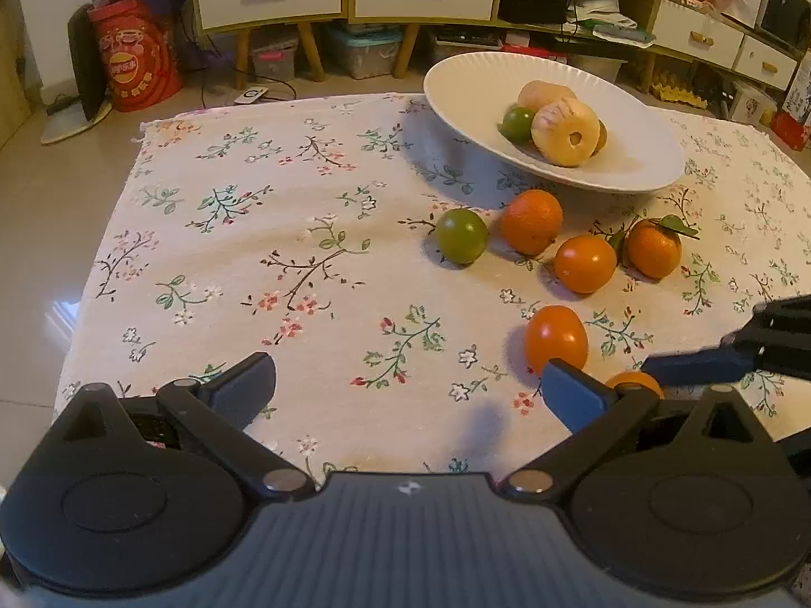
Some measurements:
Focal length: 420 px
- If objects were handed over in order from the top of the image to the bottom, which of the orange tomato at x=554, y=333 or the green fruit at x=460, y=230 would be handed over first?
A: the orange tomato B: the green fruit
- B
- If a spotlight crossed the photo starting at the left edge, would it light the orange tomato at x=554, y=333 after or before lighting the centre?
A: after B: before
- A
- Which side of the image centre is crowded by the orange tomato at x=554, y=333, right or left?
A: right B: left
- A
